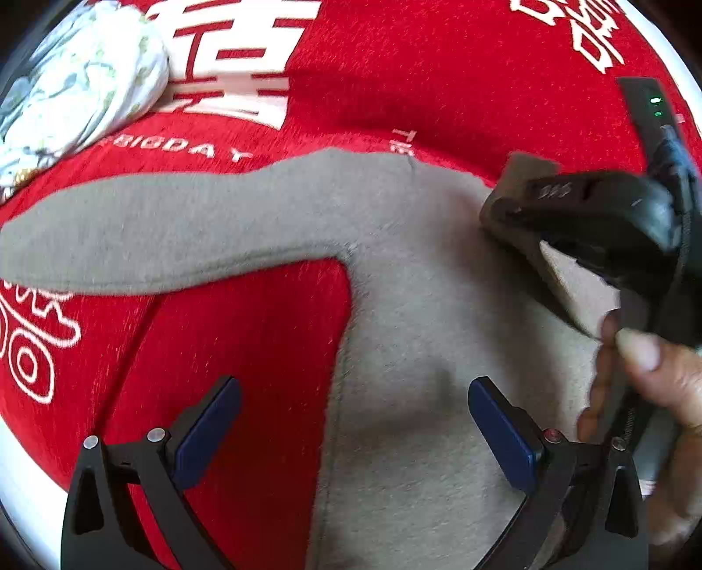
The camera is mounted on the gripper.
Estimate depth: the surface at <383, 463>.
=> Close to 0.104 meters.
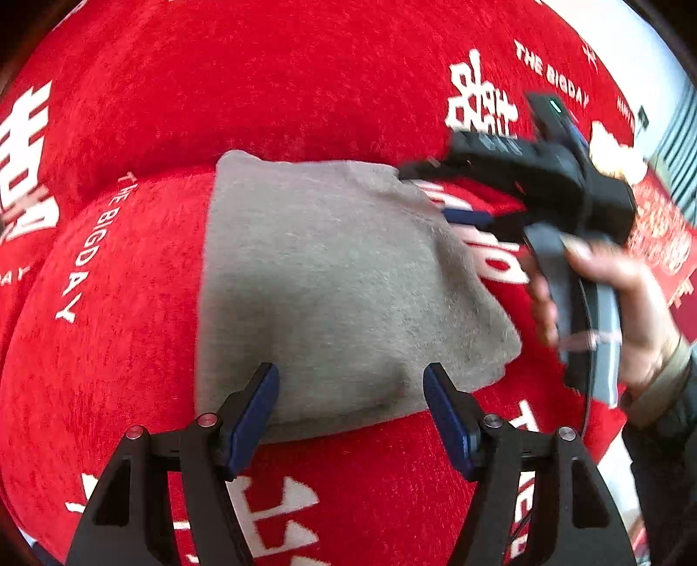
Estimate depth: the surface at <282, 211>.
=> Close to 0.186 meters.
